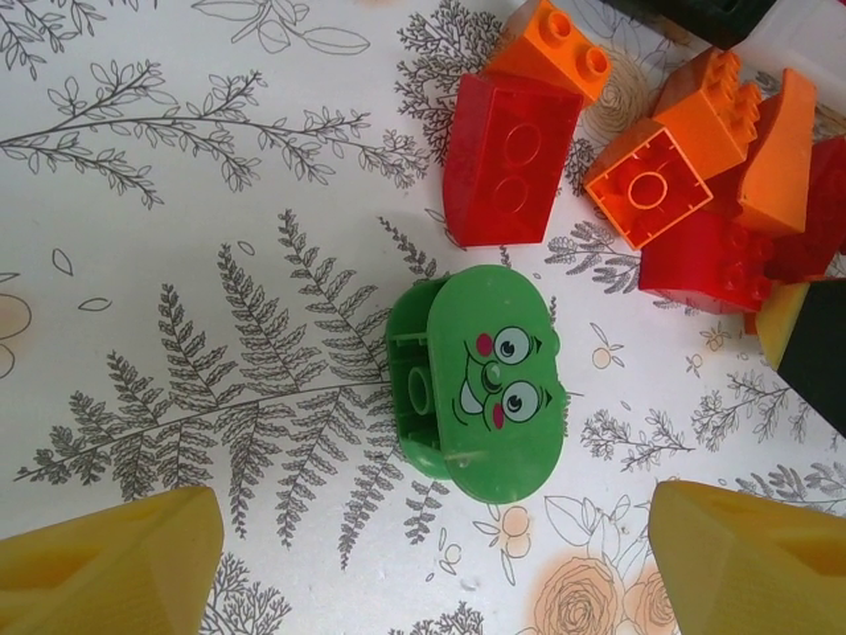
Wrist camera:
If the orange brick at column 706, row 109 and the green face brick at column 480, row 397 swapped places, which way would the orange brick at column 706, row 109 have to move across the image, right or left?
Left.
Which horizontal direction in the camera image points from the orange brick at column 706, row 109 toward the green face brick at column 480, row 397: left or right?
Left.
Using the usual image convention with the origin at the top-left corner, which has a smaller row index: the orange brick at column 706, row 109 or the green face brick at column 480, row 397?
The orange brick.
If the photo were read like a map with north at the top, which of the green face brick at column 480, row 397 or the red lego at column 516, row 122 would be further south?
The green face brick.
